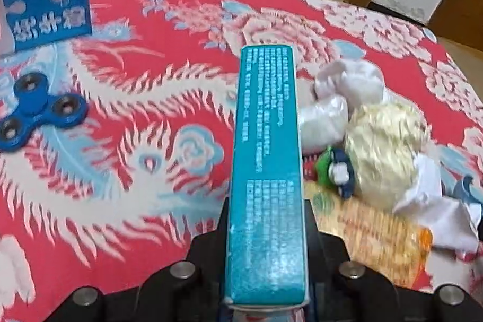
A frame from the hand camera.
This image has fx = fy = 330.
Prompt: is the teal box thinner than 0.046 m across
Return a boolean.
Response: True

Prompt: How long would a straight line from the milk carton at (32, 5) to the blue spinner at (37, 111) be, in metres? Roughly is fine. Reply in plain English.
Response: Straight-line distance, the milk carton to the blue spinner: 0.10 m.

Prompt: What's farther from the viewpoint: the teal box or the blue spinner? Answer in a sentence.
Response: From the camera's viewpoint, the farther of the teal box and the blue spinner is the blue spinner.

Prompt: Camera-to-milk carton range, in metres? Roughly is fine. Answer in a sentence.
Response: The distance from the camera to the milk carton is 0.20 m.

